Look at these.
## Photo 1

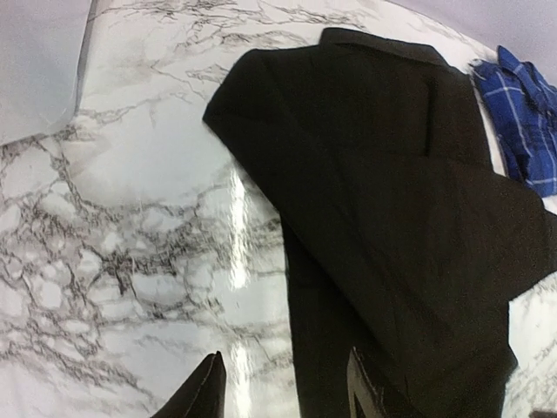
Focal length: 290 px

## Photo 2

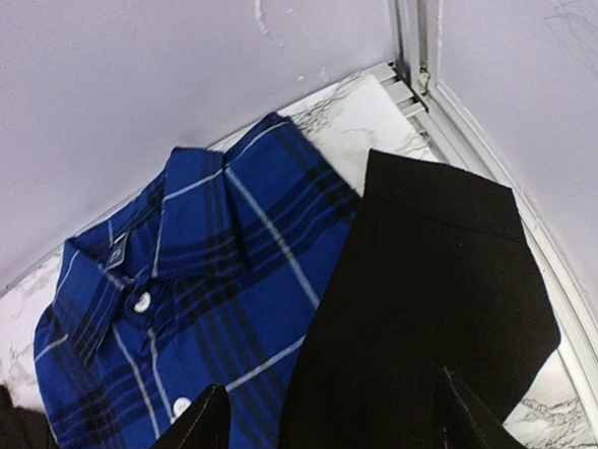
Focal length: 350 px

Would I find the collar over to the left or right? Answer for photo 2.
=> left
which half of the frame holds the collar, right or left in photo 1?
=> right
